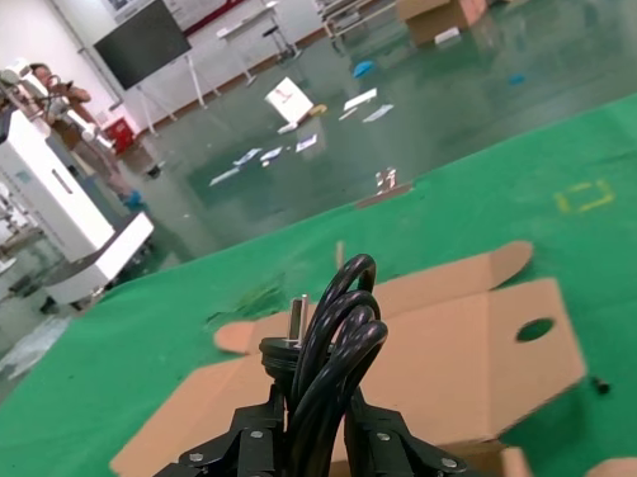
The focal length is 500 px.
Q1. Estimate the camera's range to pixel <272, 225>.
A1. Pixel <272, 225> is at a depth of 277cm.

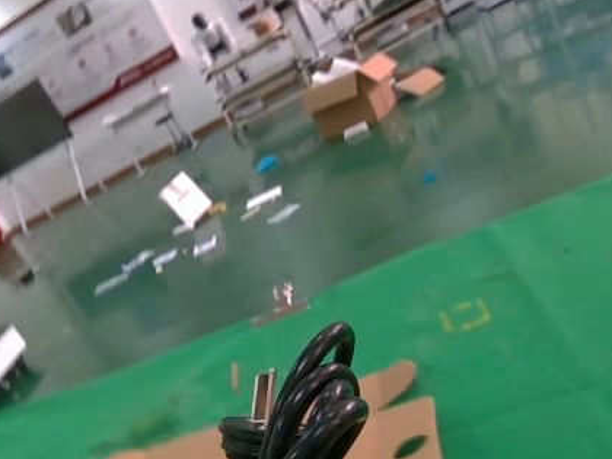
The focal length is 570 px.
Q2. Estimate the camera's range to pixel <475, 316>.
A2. Pixel <475, 316> is at a depth of 50cm.

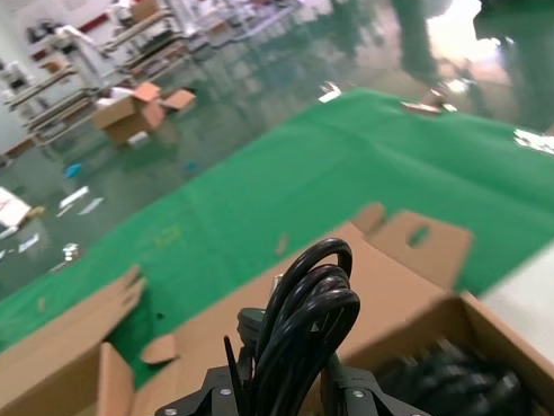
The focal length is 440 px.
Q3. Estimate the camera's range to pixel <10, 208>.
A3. Pixel <10, 208> is at a depth of 372cm.

